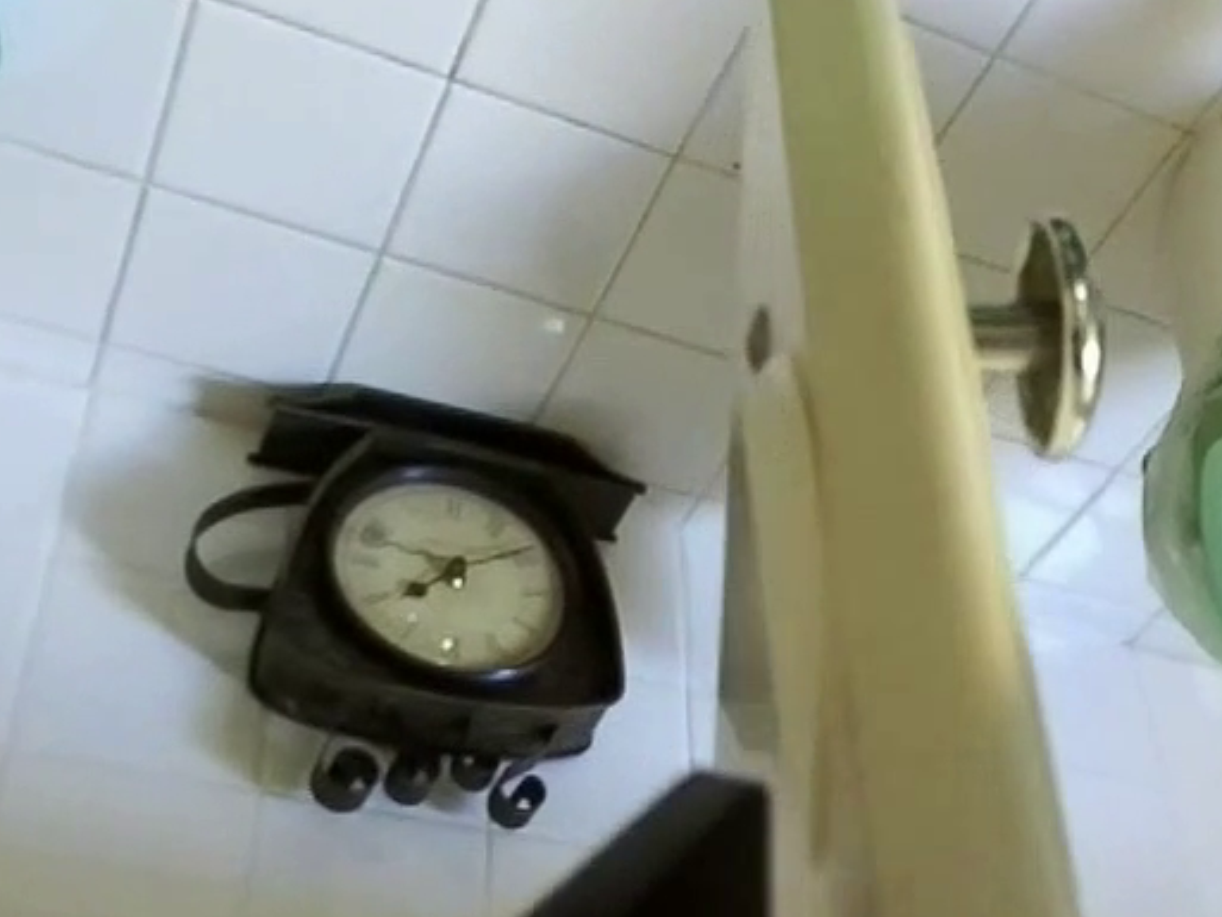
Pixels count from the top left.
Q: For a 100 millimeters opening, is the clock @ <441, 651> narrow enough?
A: no
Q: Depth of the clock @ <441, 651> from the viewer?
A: 33.7 inches
